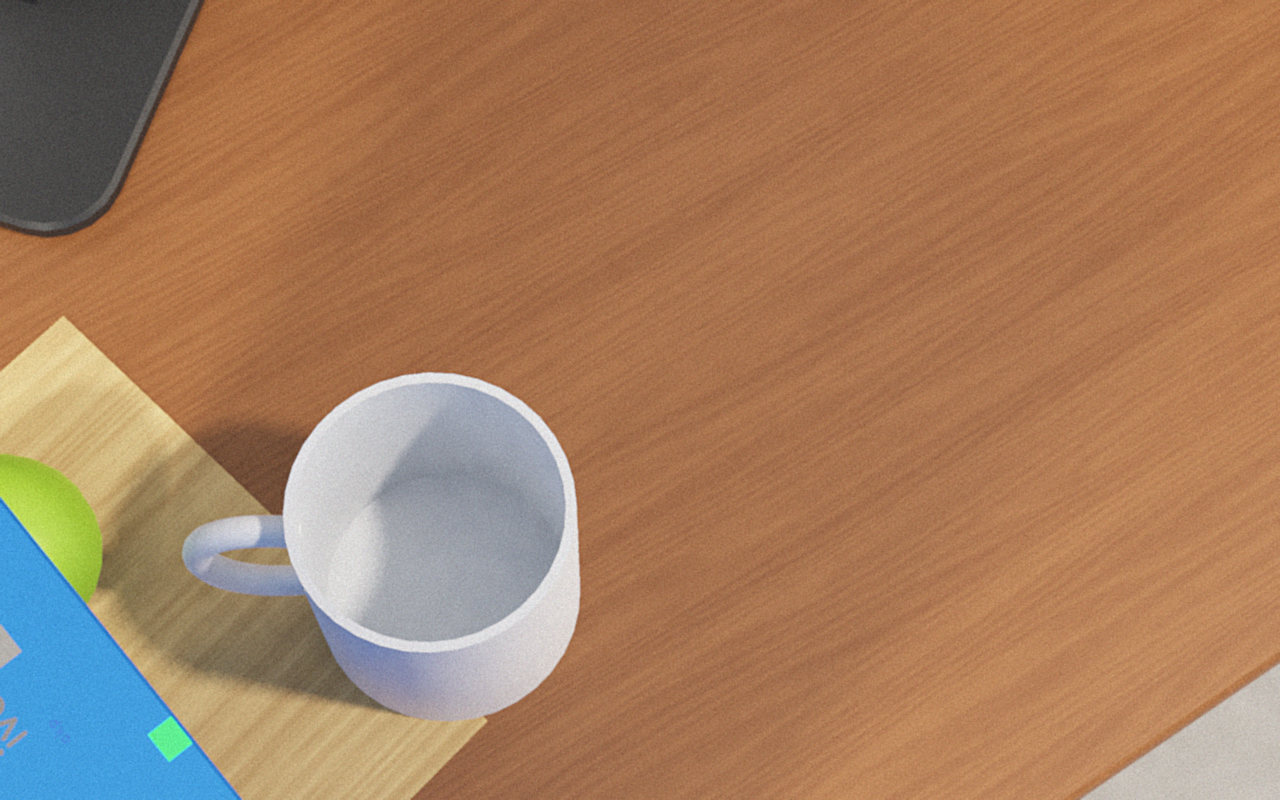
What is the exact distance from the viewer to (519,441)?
2.465 feet

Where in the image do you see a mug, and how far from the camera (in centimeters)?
[422, 545], 80.1 centimeters

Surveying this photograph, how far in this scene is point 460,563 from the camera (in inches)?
31.47

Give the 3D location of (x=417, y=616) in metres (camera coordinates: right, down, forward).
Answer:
(-0.074, 0.072, 0.793)

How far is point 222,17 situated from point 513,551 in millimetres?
234

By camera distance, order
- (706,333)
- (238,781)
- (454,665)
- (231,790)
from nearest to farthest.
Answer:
(231,790), (454,665), (238,781), (706,333)

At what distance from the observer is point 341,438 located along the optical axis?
2.416 ft

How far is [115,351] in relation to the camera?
0.829m

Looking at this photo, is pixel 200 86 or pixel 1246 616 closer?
pixel 1246 616

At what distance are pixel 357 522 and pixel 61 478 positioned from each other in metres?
0.100

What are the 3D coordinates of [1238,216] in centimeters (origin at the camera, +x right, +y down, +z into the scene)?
(21.5, -6.6, 85.2)

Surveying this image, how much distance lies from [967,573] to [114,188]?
32.8cm

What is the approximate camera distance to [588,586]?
802mm

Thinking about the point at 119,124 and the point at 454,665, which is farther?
the point at 119,124

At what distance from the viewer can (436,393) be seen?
73.5cm

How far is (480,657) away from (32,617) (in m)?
0.253

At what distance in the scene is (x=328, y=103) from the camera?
33.97 inches

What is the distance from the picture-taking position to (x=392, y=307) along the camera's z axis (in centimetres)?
83.6
